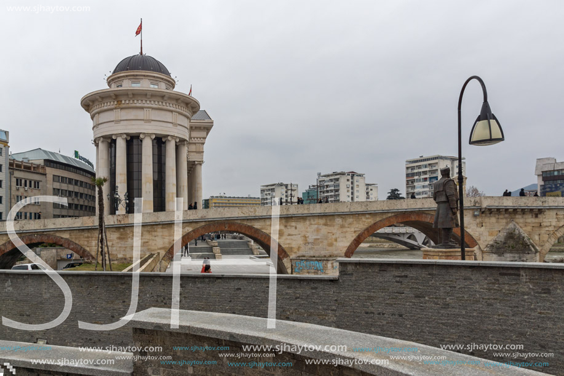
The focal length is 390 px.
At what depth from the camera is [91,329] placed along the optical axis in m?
13.7

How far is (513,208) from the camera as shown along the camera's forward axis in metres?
24.3

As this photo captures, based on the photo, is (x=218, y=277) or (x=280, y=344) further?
(x=218, y=277)

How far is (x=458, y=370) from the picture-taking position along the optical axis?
366 centimetres

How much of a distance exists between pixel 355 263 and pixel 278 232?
1353cm

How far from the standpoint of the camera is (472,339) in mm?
9039

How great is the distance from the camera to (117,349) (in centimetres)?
1298

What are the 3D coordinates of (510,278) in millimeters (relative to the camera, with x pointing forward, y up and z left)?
(8805, -2042, -5153)

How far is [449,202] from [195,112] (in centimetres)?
3243

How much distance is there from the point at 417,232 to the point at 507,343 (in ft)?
160

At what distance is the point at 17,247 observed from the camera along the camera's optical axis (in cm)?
2369

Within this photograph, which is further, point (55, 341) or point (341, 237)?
point (341, 237)

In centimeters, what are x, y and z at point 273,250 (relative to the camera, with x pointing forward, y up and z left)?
(2456, -395, 54)

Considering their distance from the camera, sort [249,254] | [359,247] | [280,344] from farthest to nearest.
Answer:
[359,247] > [249,254] > [280,344]

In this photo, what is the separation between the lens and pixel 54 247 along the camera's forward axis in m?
38.1

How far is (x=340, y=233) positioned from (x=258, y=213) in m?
5.15

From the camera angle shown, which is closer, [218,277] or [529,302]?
[529,302]

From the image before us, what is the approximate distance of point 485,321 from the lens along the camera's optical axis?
8977 mm

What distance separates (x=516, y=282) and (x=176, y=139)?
1267 inches

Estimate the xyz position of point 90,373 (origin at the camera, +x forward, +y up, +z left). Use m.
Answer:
(5.05, -2.41, 2.48)

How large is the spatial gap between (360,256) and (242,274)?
131ft

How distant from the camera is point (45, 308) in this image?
1424 centimetres

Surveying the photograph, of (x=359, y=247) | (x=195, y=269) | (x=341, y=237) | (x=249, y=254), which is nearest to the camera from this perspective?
(x=341, y=237)
